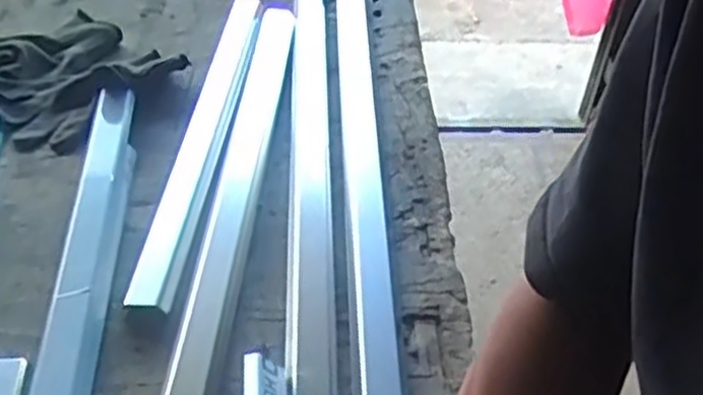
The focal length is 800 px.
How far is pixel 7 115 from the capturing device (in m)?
0.898

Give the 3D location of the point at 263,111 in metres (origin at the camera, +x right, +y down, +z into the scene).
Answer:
(-0.101, -0.099, 0.923)

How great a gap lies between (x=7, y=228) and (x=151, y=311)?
201 mm

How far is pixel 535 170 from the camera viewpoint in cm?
216.8

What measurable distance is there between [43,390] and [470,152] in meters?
1.698

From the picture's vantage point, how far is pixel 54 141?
87.6 cm

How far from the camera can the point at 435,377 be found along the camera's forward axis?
674 millimetres

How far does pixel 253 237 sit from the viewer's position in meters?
0.780

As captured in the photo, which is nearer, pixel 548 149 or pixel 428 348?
pixel 428 348

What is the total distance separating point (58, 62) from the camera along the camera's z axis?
0.965m

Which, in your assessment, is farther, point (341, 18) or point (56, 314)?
point (341, 18)

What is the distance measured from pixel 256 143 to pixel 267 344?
0.278 m

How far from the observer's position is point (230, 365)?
2.162 ft

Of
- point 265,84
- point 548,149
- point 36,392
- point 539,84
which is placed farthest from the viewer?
point 539,84

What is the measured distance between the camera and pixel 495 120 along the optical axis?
2354mm

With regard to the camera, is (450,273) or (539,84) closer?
(450,273)

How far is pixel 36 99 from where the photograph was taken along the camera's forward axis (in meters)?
0.918

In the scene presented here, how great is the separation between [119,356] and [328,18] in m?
0.574

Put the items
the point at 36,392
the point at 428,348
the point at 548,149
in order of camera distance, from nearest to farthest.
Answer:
1. the point at 36,392
2. the point at 428,348
3. the point at 548,149

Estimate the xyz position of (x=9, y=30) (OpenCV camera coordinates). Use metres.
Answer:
(-0.432, -0.211, 1.008)

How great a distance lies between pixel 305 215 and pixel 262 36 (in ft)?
1.042

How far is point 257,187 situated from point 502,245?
1189 millimetres

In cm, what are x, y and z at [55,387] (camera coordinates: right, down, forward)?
(-23.4, 15.0, 62.8)
